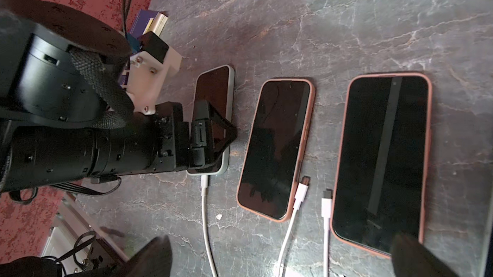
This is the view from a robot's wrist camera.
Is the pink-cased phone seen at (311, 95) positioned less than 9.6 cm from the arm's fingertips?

no

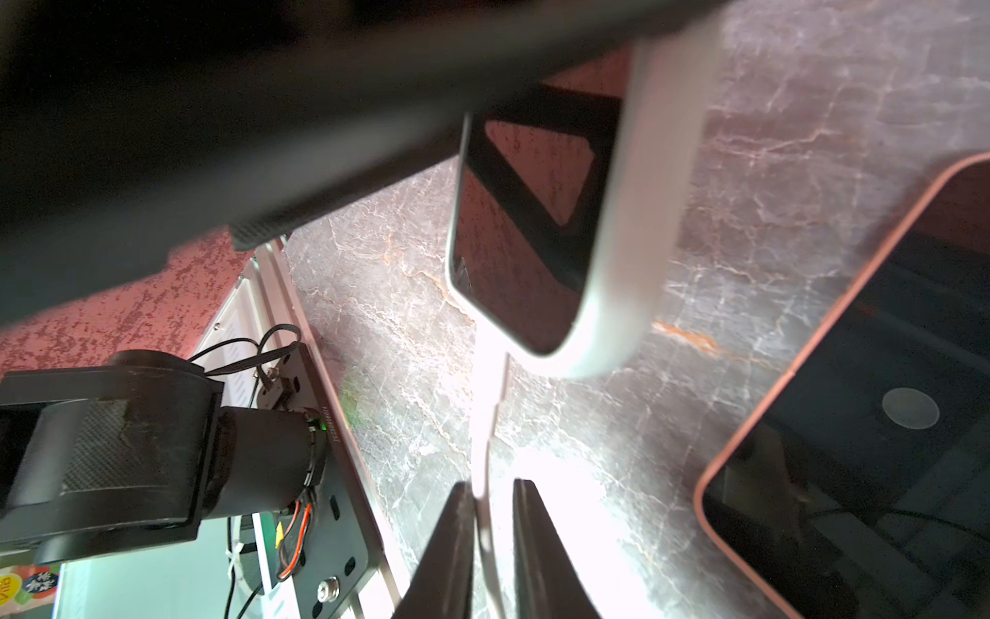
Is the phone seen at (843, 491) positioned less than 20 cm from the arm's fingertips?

yes

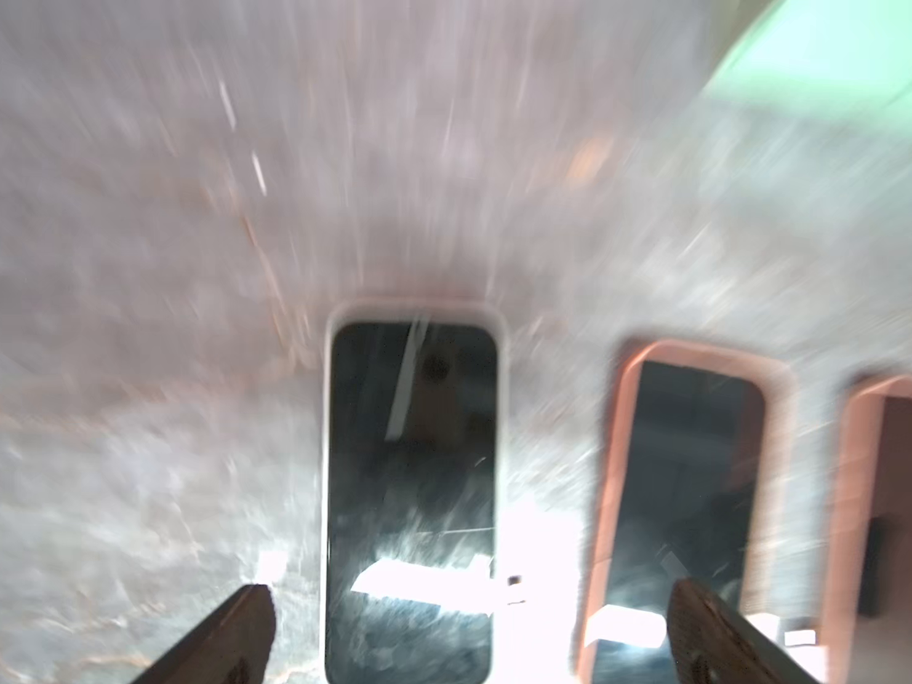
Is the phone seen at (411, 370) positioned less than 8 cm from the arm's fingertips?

no

